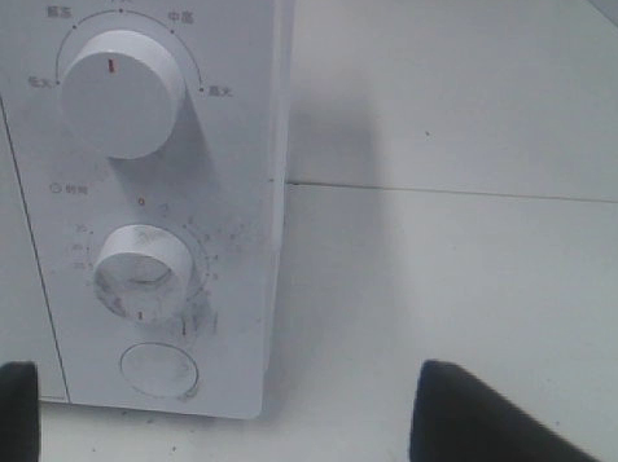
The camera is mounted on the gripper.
Which half of the photo should I crop off to remove the part of the microwave at pixel x=51, y=132, left or right?
left
With the gripper at the image centre, which of its sides is more likely to bump the microwave at pixel x=51, y=132, left or right?
left
